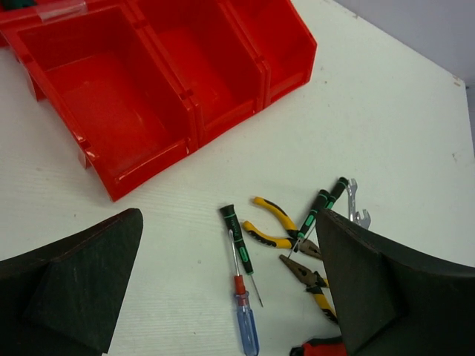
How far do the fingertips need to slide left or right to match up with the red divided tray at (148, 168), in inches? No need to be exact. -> left 4 inches
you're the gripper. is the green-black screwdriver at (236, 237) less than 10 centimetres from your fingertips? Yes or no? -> no
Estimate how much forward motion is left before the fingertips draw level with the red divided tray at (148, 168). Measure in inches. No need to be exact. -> roughly 5 inches
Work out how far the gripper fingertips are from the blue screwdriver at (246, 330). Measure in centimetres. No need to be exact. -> roughly 28 centimetres
